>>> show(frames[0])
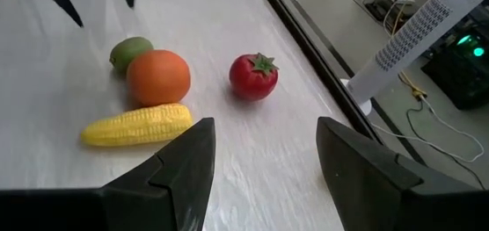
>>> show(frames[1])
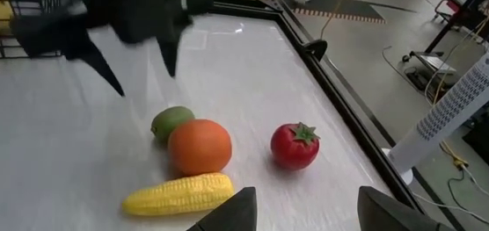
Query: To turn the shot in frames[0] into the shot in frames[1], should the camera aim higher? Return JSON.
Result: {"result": "yes"}
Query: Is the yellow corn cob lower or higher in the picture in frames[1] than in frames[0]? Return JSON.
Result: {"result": "lower"}
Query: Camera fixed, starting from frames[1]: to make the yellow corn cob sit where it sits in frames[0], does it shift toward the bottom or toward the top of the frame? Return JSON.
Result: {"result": "toward the top"}
